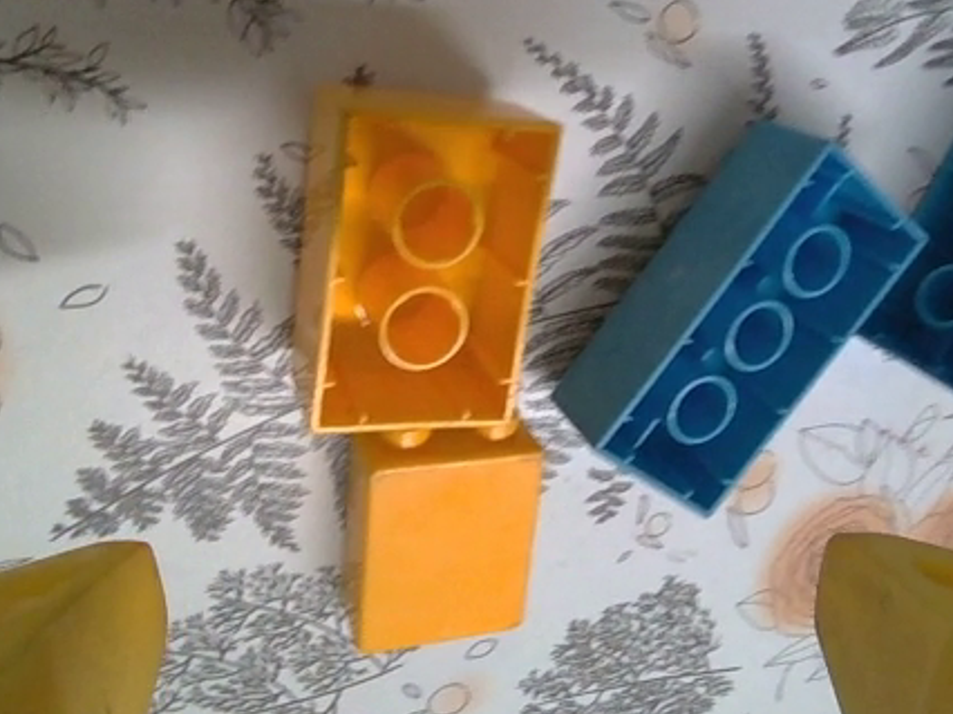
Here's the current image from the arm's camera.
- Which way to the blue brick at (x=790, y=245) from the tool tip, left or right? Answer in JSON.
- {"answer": "right"}
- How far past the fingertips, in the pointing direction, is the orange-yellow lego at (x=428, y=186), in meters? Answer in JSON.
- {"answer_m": 0.044}
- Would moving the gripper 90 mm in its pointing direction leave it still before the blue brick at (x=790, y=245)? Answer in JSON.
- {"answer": false}
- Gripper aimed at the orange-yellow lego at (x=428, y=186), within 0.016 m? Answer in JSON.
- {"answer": false}
